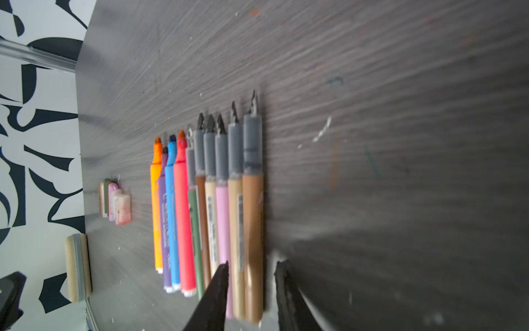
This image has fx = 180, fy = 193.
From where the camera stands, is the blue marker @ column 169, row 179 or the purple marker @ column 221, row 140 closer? Should be the purple marker.
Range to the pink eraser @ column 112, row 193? It's roughly 0.296 m from the lens.
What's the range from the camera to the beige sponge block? Its depth is about 0.525 m.
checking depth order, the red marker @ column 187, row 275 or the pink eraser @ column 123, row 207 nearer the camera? I'd say the red marker.
